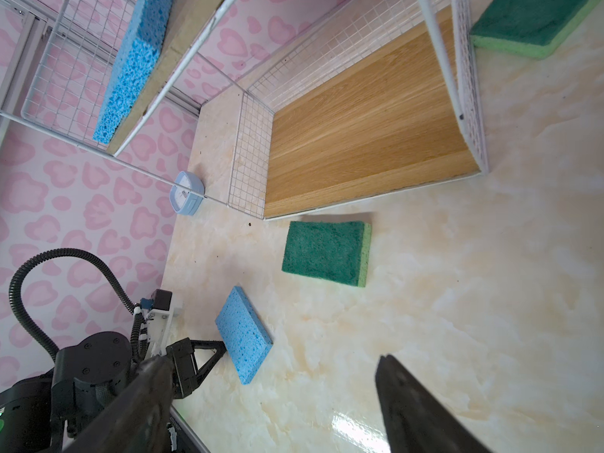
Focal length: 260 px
the green sponge at (326, 248) vs the blue sponge at (242, 330) closest ... the green sponge
the blue sponge at (242, 330) real-world length ... 0.12 m
range the green sponge at (326, 248) to the blue sponge at (242, 330) ... 0.19 m
